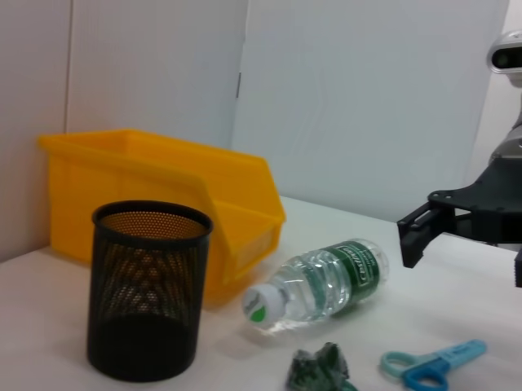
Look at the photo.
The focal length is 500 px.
Input: The bottle cap: how wide?
Output: It measures about 3.2 cm.
Input: What is the distance between the camera and the bottle cap?
Output: Roughly 38.8 cm from the viewpoint.
